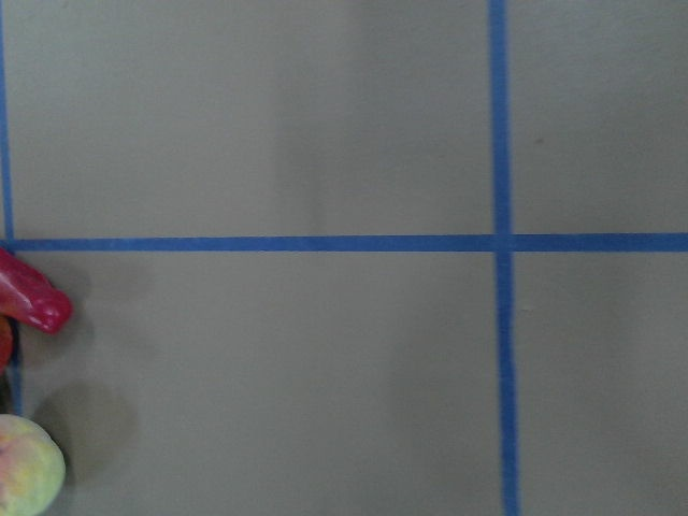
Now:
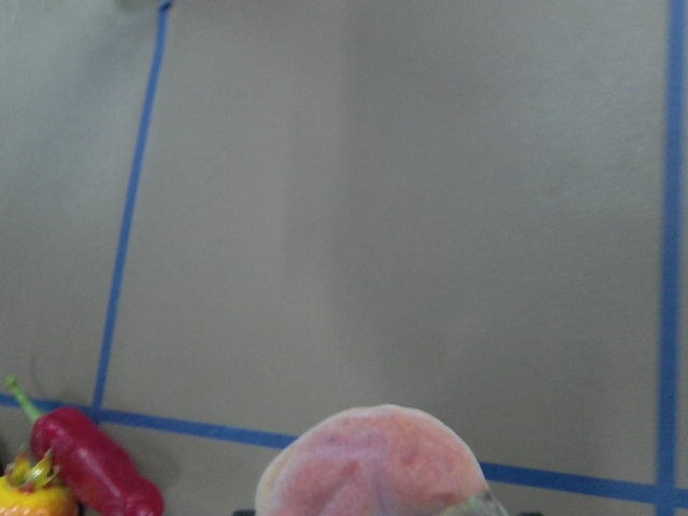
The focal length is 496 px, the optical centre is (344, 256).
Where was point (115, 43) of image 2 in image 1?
out of view
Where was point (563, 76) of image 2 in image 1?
out of view
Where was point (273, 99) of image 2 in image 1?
out of view
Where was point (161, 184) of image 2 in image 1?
[51, 51]
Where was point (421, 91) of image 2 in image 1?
out of view
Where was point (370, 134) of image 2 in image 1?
out of view
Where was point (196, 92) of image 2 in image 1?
out of view
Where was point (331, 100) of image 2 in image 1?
out of view
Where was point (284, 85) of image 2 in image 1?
out of view
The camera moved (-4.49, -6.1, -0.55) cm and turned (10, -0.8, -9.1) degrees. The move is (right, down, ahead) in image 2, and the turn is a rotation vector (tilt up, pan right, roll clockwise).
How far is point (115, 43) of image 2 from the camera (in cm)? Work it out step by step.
Same point in image 1: out of view, so can't triangulate
Depth ≈ 44.9 cm
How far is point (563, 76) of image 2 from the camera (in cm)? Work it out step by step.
Same point in image 1: out of view, so can't triangulate
Depth ≈ 30.7 cm
